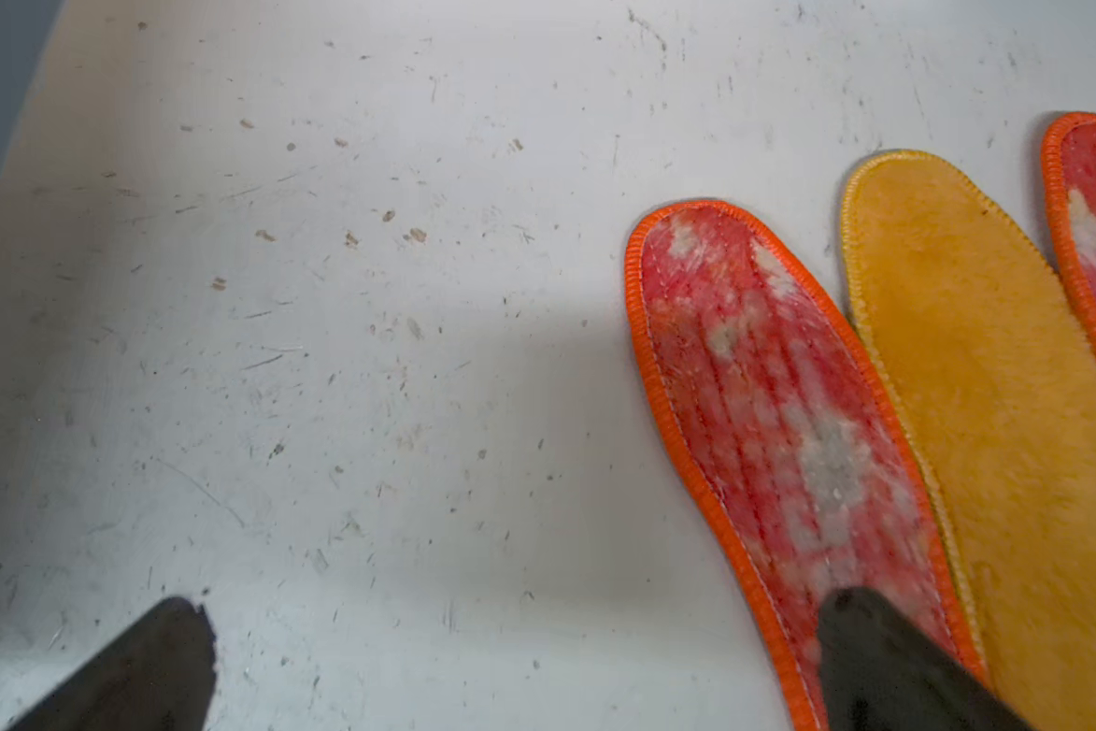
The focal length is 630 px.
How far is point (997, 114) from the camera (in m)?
0.267
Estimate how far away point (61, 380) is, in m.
0.225
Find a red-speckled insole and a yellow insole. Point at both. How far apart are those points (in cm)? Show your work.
Red-speckled insole: at (779, 427), depth ≈ 21.0 cm
Yellow insole: at (972, 334), depth ≈ 22.1 cm
Gap across the image ≈ 7.8 cm
Depth gap = 22.1 − 21.0 = 1.1 cm
Total distance = √(gap across the image² + depth gap²) = √(7.8² + 1.1²) = 7.9 cm
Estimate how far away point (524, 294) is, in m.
0.239
